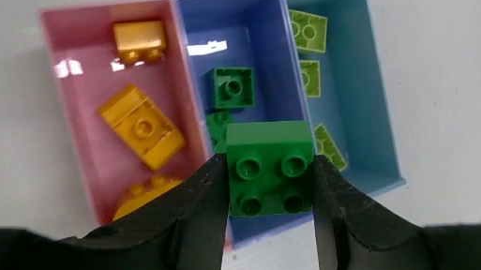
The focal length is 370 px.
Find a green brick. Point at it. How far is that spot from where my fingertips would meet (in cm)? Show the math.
Where the fingertips would meet: pixel (269, 162), depth ≈ 14.9 cm
Green brick: pixel (269, 154), depth ≈ 13.4 cm
Ahead = object depth − fingertip depth = 13.4 − 14.9 = -1.5 cm
Right of the fingertips ≈ 0.1 cm
Down from the fingertips ≈ -0.5 cm
Distance = √(ahead² + right² + down²) = √((-1.5)² + 0.1² + (-0.5)²) = 1.6 cm
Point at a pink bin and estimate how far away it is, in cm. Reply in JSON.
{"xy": [90, 74], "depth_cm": 26.8}
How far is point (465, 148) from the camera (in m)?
0.431
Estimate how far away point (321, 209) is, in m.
0.104
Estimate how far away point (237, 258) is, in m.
0.317
